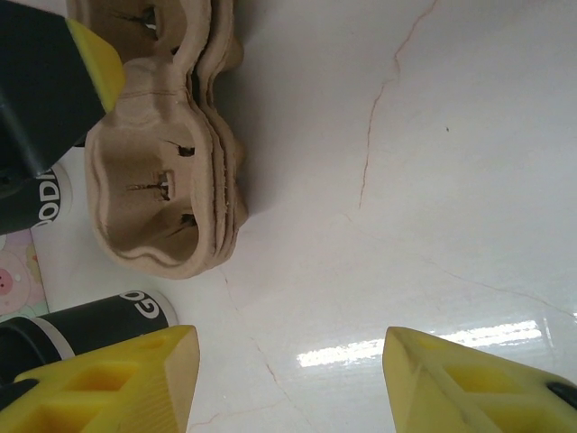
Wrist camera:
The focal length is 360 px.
I want to know how far the spot at (x=38, y=391) is from the camera.
About 2.4 inches
Estimate the distance that separates the spot at (x=544, y=147) and the spot at (x=38, y=391).
About 8.2 inches
I'd like to know which is nearer the camera: the spot at (x=142, y=48) or the spot at (x=48, y=94).
The spot at (x=48, y=94)
Tell me how far into the scene the spot at (x=574, y=185) sits, measured from the camera.
About 6.5 inches
Please estimate how far the spot at (x=574, y=185) lies from the spot at (x=48, y=87).
About 8.9 inches
Where along the depth axis is the spot at (x=48, y=87), counting from the camera?
About 4.9 inches
Can you tell how far the spot at (x=544, y=147) is from the camera?
About 6.6 inches
